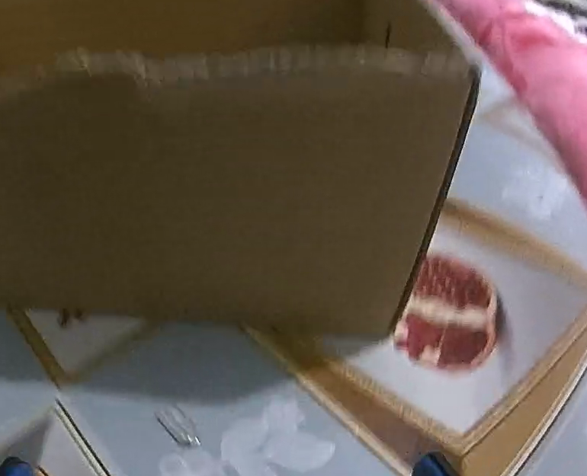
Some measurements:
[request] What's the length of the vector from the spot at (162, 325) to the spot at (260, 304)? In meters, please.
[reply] 0.040 m
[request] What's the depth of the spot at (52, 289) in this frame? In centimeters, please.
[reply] 16.2 cm
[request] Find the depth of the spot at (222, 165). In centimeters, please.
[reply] 12.3 cm
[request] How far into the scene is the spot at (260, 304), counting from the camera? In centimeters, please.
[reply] 16.3 cm
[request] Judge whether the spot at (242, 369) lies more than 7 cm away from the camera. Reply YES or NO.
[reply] YES
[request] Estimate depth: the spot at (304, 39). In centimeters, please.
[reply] 28.9 cm
